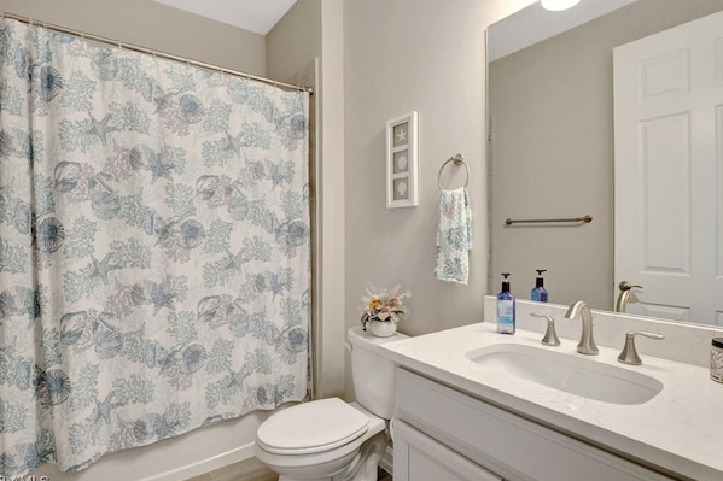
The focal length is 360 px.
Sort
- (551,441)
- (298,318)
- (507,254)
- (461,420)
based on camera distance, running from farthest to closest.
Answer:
(298,318)
(507,254)
(461,420)
(551,441)

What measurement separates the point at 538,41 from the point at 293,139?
4.30 ft

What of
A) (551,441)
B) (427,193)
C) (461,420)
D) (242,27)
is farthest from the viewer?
(242,27)

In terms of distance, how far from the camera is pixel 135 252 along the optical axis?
1637 mm

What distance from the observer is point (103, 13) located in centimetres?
210

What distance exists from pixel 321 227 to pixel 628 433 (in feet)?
5.54

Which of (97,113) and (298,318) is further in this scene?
(298,318)

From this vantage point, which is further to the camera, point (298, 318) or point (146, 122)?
point (298, 318)

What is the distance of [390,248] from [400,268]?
116mm

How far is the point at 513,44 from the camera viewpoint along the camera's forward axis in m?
1.32

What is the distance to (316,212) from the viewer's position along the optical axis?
2.13 m

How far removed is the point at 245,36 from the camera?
2606 mm

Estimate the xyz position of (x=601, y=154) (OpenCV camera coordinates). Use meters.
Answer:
(0.73, -0.26, 1.12)

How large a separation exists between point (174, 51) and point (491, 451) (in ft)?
9.07

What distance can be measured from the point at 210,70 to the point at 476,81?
1432 mm

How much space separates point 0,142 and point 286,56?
1.64 m

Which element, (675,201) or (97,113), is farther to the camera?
(97,113)

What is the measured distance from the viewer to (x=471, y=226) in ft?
4.76

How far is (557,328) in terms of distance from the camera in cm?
121

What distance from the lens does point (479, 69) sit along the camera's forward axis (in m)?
1.42

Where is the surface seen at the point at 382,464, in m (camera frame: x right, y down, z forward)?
(0.10, 1.13, 1.82)

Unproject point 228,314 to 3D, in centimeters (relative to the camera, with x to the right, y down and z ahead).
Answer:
(-70, 39, 188)

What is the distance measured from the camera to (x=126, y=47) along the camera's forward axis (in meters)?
1.63
